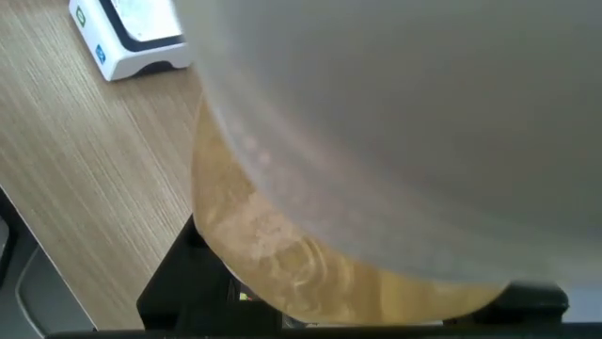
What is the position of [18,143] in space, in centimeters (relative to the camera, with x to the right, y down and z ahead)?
(-27.6, -2.3, 29.6)

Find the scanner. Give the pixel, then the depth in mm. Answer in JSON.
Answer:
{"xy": [131, 34], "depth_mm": 331}

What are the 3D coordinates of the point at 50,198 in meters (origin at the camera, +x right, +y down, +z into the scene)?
(-0.250, 0.031, 0.301)

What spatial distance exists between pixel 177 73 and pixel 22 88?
6.47 inches

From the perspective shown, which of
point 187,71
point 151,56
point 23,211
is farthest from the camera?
point 187,71

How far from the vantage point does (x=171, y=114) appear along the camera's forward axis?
1.307 feet

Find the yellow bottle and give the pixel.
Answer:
(282, 234)

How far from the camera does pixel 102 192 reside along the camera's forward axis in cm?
33.0

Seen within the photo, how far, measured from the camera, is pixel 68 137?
1.058 ft

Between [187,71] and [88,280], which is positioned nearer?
[88,280]

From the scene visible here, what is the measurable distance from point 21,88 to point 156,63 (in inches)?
5.23

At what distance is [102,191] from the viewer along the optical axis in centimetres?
33.0

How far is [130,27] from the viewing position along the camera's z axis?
1.088 feet

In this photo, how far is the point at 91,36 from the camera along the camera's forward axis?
0.337 metres

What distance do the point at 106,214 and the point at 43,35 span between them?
0.676 ft

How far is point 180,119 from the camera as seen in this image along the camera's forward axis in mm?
404

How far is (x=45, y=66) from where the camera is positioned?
12.81 inches

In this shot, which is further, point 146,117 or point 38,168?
point 146,117

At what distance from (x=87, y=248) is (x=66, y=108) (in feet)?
0.494
